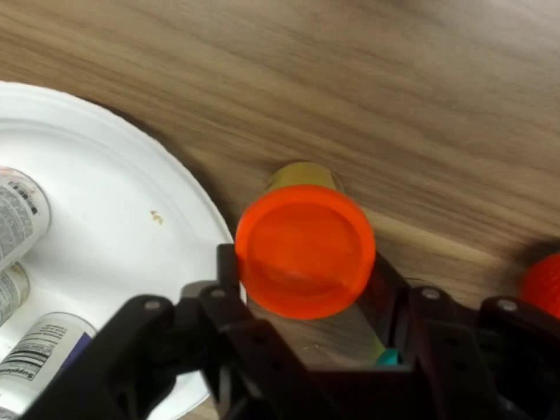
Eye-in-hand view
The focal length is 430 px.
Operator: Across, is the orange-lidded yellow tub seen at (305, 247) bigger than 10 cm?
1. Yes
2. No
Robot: 2
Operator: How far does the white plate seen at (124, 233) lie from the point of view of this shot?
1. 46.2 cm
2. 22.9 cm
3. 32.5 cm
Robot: 2
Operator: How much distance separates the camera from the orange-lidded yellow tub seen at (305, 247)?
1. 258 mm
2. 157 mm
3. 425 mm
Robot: 2
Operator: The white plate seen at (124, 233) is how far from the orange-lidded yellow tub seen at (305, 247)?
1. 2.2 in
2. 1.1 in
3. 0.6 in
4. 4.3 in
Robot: 4
